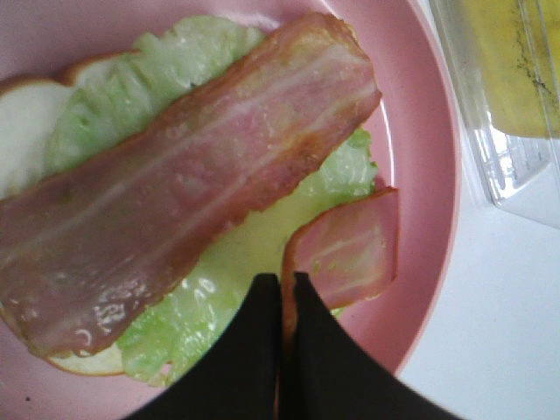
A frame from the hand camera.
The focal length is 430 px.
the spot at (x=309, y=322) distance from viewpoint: 9 cm
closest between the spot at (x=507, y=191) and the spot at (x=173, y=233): The spot at (x=173, y=233)
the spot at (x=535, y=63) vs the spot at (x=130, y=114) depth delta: 5 cm
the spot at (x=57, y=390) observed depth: 15 cm
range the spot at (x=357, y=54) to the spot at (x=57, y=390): 15 cm
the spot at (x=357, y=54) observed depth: 15 cm
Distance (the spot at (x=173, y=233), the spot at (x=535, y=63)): 15 cm
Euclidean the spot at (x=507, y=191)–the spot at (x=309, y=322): 19 cm
